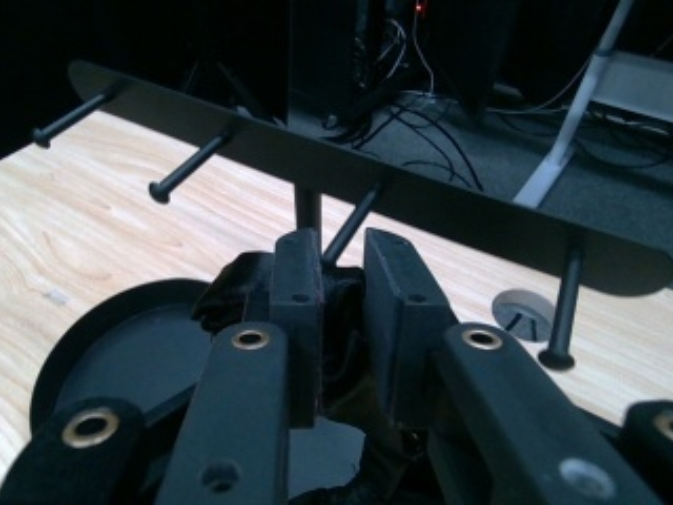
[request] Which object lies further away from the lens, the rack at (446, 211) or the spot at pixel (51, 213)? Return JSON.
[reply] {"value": "spot at pixel (51, 213)"}
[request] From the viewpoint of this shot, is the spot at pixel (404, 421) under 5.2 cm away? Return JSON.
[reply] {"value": false}
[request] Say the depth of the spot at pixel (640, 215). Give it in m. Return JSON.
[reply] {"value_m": 1.436}
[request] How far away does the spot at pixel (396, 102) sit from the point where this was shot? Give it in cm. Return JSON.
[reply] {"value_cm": 187.2}
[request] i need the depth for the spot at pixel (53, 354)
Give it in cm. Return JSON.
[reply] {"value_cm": 28.4}
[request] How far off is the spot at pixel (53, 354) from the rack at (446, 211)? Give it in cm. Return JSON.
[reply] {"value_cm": 26.8}
